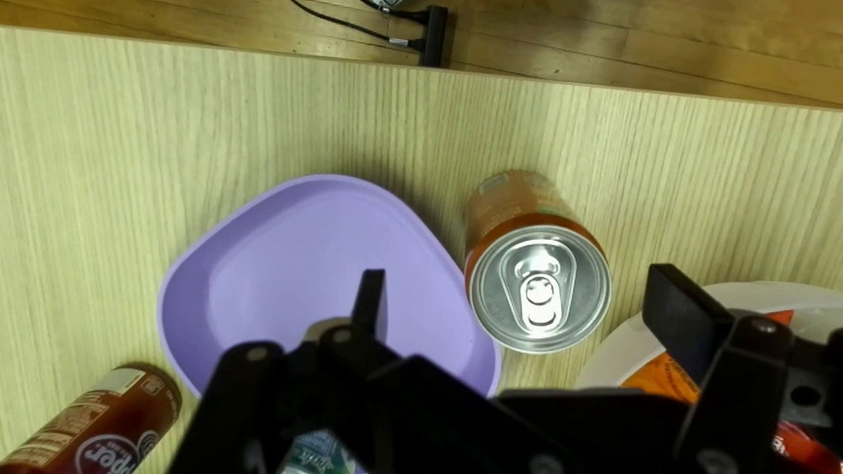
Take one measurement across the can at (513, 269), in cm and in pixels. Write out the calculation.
Real span ≈ 5.2 cm
Edge pixels: (467, 293), (589, 232)
Span in the image = √((589 − 467)² + (293 − 232)²) = 136 px
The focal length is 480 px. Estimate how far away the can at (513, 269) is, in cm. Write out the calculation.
Distance = focal length × real span / span in the image = 480 × 5.2 / 136 = 18.4 cm
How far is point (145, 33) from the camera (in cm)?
101.1
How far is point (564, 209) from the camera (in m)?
0.200
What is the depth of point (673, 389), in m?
0.248
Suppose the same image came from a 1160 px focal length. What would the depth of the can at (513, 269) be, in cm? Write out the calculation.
Distance = focal length × real span / span in the image = 1160 × 5.2 / 136 = 44.4 cm
